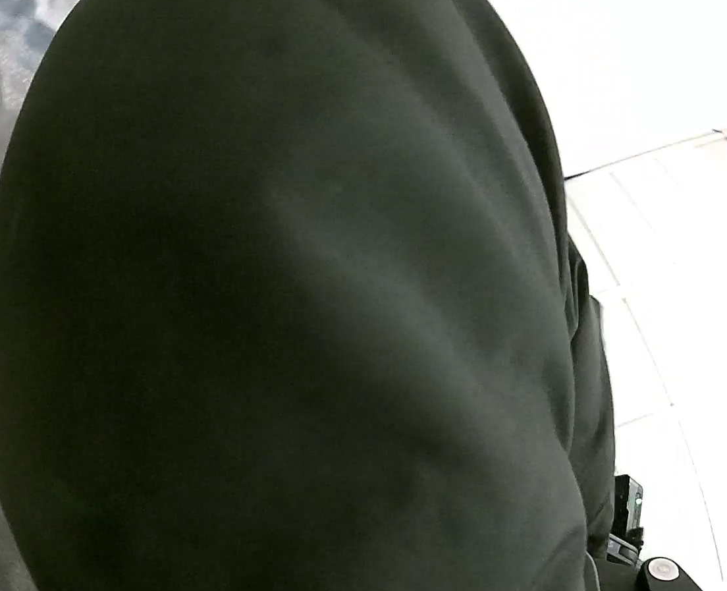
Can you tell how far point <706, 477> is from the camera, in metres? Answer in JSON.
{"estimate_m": 0.946}
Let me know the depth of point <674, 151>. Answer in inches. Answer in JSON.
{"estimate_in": 63.7}
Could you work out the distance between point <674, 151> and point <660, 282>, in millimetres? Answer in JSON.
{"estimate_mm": 870}
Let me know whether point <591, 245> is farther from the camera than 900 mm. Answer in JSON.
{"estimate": true}
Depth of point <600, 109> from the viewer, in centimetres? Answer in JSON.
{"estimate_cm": 160.6}
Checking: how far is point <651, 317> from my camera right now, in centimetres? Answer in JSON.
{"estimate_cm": 135.1}
